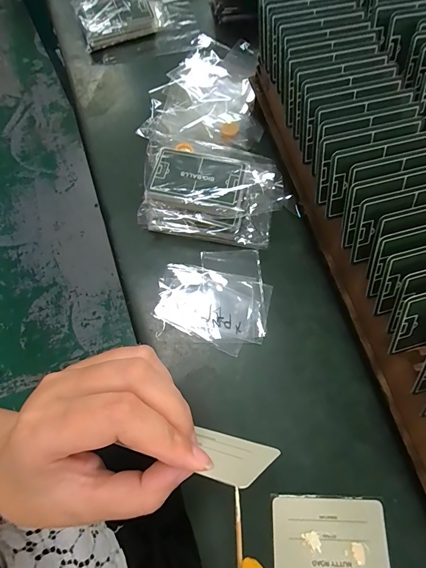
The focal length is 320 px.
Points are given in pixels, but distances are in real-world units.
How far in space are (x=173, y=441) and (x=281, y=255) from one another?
22.1cm

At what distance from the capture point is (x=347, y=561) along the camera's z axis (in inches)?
9.29

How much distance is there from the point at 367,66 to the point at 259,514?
1.196ft

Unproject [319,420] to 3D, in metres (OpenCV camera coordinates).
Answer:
(0.090, 0.116, 0.270)

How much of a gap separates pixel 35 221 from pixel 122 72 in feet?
3.184

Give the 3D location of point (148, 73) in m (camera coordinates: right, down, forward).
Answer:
(-0.082, -0.266, 0.404)

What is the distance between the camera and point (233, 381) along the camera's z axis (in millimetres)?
280

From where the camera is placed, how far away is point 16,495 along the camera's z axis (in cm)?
15.6

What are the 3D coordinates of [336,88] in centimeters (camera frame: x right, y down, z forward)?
(9.8, -15.4, 25.3)

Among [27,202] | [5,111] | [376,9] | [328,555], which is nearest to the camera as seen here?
[328,555]

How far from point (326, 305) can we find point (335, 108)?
0.166 meters

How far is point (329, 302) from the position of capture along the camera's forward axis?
0.305 metres

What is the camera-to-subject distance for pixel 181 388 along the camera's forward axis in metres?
0.278

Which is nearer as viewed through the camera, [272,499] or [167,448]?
[167,448]

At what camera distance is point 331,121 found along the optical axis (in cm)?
23.9

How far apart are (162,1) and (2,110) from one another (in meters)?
1.365

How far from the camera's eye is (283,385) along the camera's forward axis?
280 mm

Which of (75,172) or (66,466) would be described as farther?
(75,172)

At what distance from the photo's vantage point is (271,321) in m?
0.298

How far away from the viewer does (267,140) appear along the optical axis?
373 mm

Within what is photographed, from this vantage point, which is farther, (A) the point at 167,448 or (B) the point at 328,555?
(B) the point at 328,555

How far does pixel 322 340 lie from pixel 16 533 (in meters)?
0.324

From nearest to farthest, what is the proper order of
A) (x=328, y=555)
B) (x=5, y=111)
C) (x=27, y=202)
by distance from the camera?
1. (x=328, y=555)
2. (x=27, y=202)
3. (x=5, y=111)
